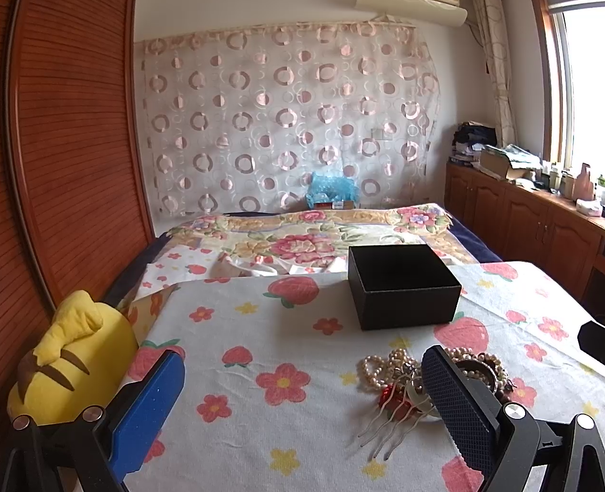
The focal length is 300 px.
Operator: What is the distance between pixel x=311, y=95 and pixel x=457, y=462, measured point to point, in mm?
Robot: Roughly 2183 mm.
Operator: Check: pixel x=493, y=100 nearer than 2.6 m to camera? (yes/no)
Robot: Yes.
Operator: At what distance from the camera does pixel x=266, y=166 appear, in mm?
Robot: Roughly 2126 mm.
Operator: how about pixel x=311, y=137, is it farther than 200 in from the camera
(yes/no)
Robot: No.
